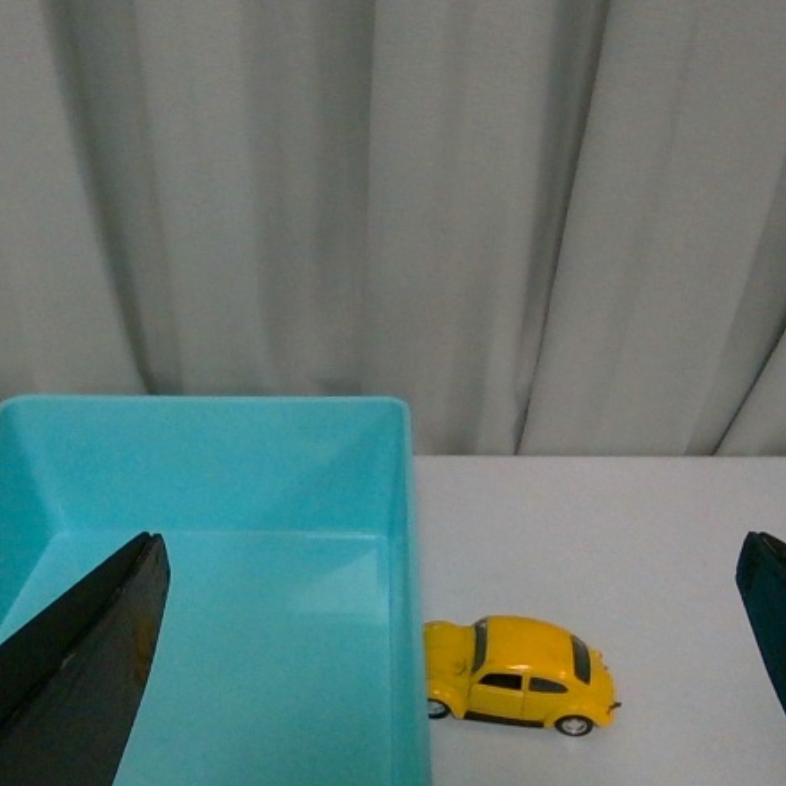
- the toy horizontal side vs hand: Right.
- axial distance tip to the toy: 0.148 m.
